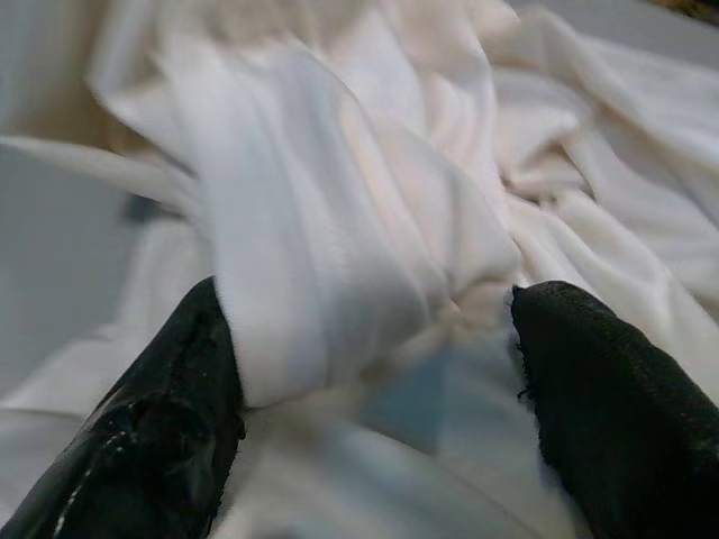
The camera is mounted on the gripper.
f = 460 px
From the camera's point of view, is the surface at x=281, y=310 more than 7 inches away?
No.
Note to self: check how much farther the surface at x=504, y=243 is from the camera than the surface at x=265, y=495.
Around 1.2 inches.
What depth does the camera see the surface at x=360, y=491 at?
Around 3.1 inches.
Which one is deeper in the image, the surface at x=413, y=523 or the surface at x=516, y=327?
The surface at x=516, y=327.
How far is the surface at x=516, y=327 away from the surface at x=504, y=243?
Around 0.8 inches.
